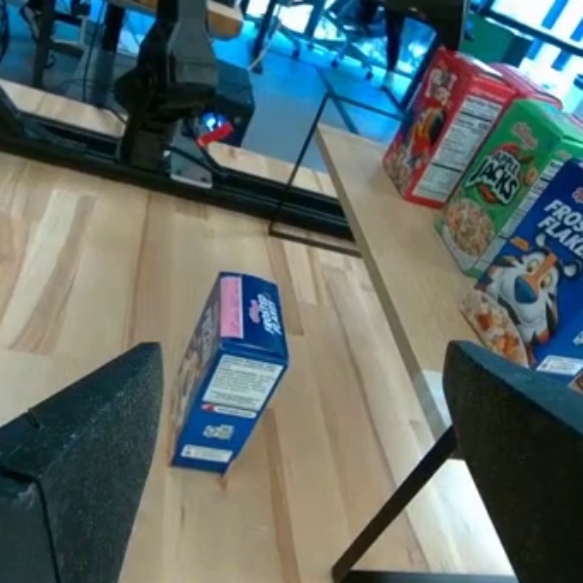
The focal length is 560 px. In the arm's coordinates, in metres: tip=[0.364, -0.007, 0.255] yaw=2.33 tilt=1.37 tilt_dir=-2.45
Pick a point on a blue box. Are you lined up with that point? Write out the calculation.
Blue box: at (231, 370)
Where the gripper would land, going straight down: below the image
Error right in the image ~ 0.020 m
Error up in the image ~ 0.160 m
Image right, in the arm's axes = (cos(yaw), sin(yaw)) = (cos(2.33), sin(2.33)) = (-0.688, 0.725)
Image up, in the arm's axes = (-sin(yaw), cos(yaw)) = (-0.725, -0.688)
Move = error right * image right + error up * image up = 0.020 * (-0.688, 0.725) + 0.160 * (-0.725, -0.688) = (-0.130, -0.096) m
Goal = tip + move = (0.364, -0.007) + (-0.130, -0.096) = (0.234, -0.103) m
Distance to move = sqrt((-0.130)**2 + (-0.096)**2) = 0.162 m
Lined up (within 0.02 m)? 0.162 >= 0.02, so no
